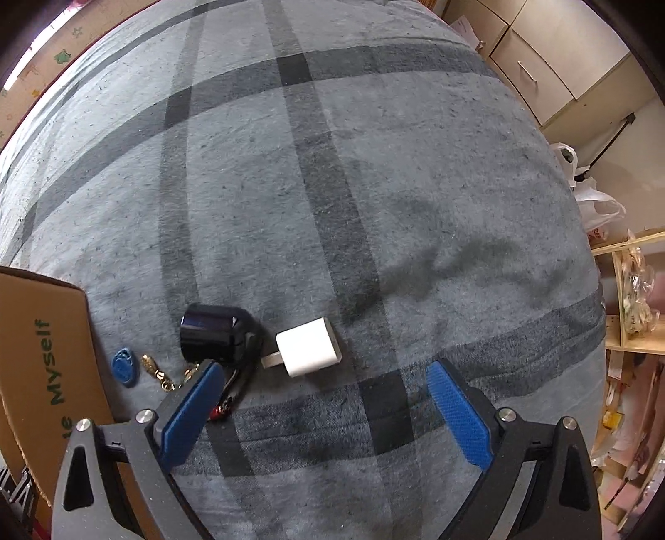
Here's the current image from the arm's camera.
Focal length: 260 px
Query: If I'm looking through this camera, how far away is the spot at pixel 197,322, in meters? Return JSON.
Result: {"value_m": 0.127}
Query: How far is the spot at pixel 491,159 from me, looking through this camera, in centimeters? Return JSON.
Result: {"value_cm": 15.7}
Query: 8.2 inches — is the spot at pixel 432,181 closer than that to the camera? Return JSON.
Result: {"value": true}
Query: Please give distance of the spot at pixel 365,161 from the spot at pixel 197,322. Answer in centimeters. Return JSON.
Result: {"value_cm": 14.8}
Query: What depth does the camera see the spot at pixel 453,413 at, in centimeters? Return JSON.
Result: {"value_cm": 8.3}
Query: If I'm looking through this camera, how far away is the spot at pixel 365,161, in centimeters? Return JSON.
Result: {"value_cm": 16.1}
